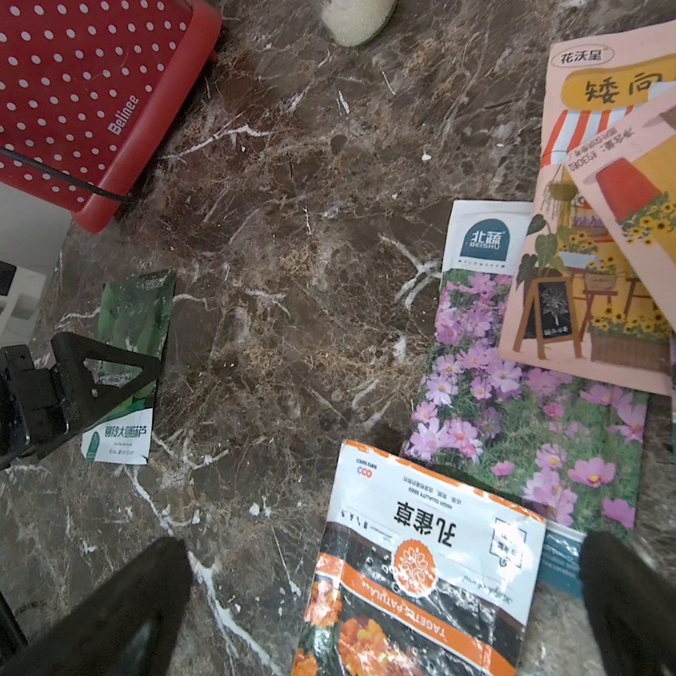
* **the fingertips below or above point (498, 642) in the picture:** above
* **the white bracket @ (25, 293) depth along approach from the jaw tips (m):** 0.232
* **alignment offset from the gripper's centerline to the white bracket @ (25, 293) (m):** 0.283 left / 0.036 down
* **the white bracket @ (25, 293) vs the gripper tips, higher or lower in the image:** higher
